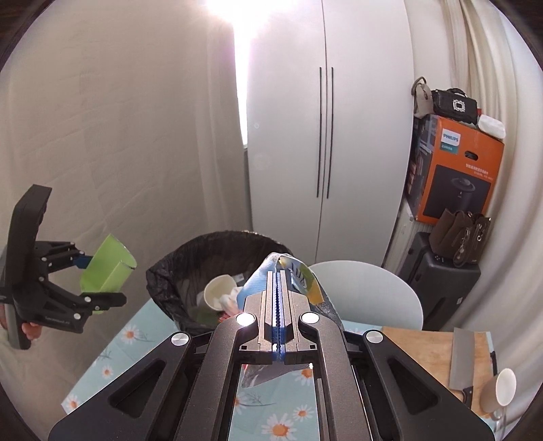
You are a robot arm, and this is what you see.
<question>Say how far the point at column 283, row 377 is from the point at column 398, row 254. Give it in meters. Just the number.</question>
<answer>1.080</answer>
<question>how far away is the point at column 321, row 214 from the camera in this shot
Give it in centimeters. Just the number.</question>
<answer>133.3</answer>
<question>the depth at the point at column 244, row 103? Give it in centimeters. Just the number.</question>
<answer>113.8</answer>
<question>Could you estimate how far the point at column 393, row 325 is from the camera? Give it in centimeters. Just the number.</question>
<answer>41.8</answer>
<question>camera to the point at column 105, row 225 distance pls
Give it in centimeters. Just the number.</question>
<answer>51.2</answer>
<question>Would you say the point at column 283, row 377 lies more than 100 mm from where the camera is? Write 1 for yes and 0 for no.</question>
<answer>1</answer>
